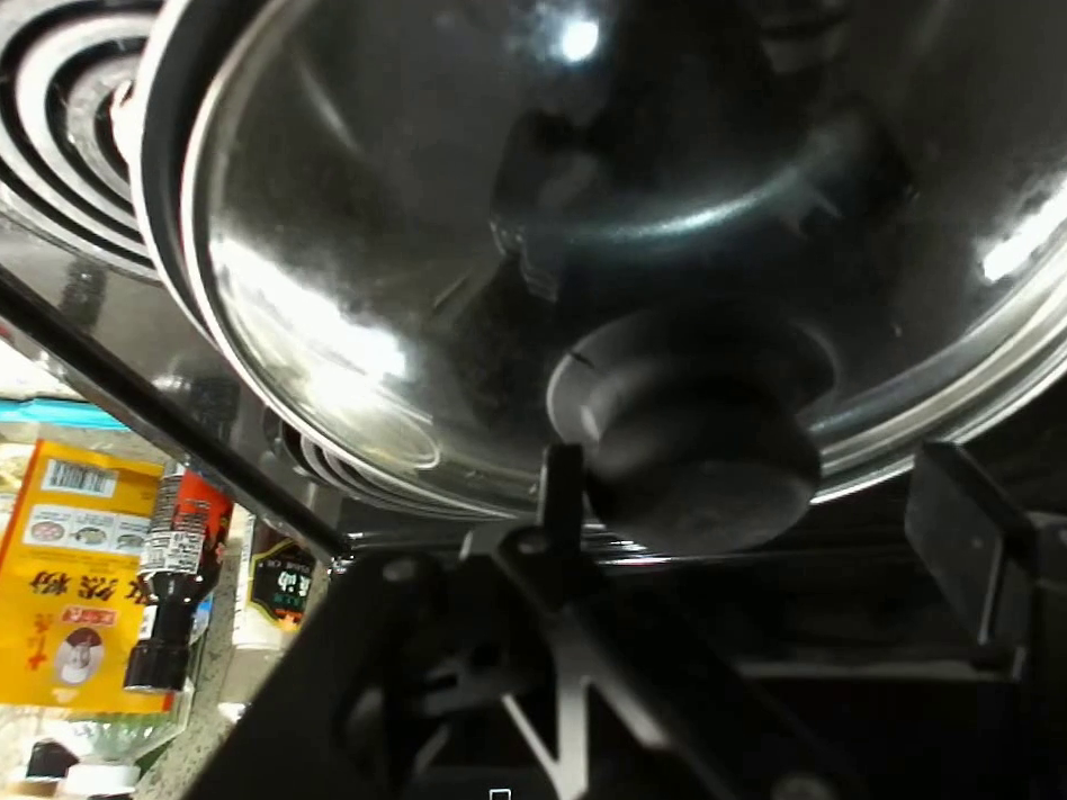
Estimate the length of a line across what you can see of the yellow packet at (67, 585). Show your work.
Actual size ~ 16.8 cm
Edge pixels: (58, 706), (79, 449)
Size in the image = sqrt((79 - 58)**2 + (706 - 449)**2) = 258 px
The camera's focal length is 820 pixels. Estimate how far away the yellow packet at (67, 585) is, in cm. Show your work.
Distance from the camera = focal length * actual size / size in the image = 820 * 16.8 / 258 = 53.4 cm
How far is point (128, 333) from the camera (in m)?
0.360
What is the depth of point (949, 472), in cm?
15.2
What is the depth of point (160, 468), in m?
0.595
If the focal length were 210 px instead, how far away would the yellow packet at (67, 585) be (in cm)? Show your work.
Distance from the camera = focal length * actual size / size in the image = 210 * 16.8 / 258 = 13.7 cm
